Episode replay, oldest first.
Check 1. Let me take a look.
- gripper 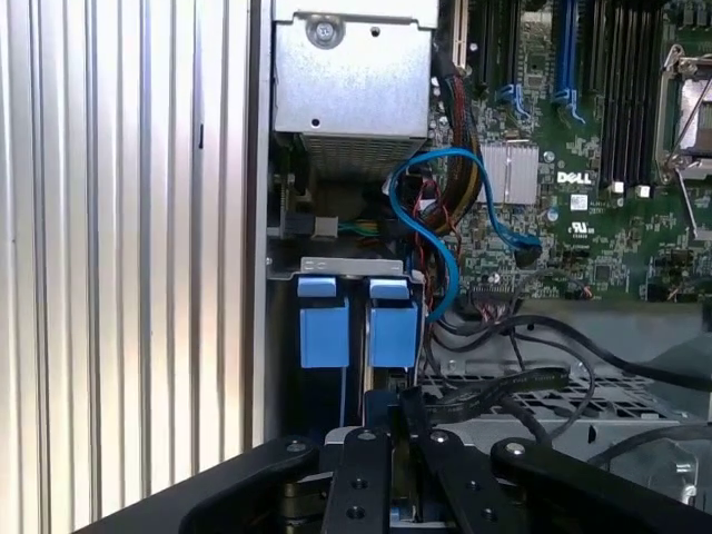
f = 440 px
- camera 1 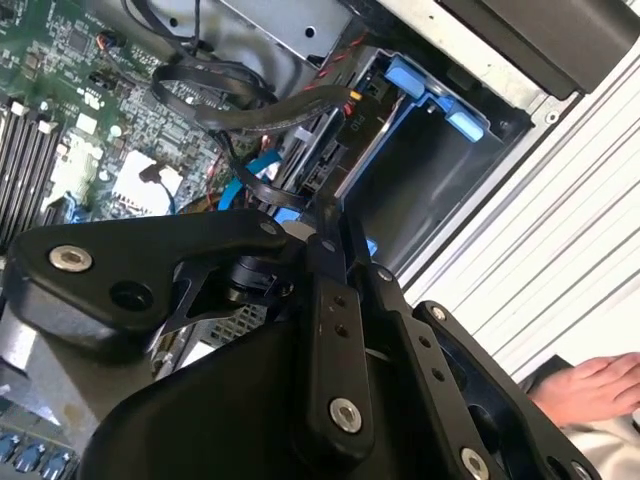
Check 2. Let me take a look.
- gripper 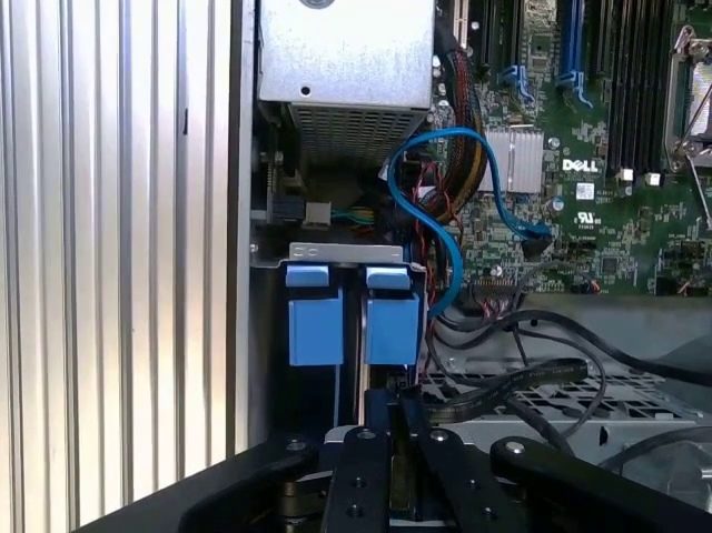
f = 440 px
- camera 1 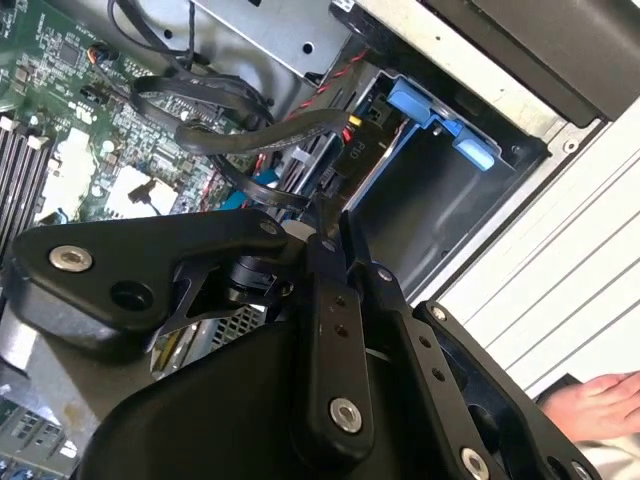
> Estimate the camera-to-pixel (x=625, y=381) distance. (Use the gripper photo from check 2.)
31.1 cm
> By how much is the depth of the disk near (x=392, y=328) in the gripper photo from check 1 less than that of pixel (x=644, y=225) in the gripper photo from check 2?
12.7 cm
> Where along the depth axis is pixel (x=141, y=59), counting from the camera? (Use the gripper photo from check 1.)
32.1 cm
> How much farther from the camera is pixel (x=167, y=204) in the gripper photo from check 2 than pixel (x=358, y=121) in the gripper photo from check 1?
13.4 cm
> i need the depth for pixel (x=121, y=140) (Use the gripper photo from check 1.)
32.2 cm
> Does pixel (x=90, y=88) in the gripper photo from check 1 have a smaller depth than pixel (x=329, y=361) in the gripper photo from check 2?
Nope
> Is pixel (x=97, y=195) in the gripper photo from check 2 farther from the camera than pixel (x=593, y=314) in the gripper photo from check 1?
Nope
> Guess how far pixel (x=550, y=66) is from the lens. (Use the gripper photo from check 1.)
32.0 cm
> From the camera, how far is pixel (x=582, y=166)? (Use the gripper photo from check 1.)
32.8 cm
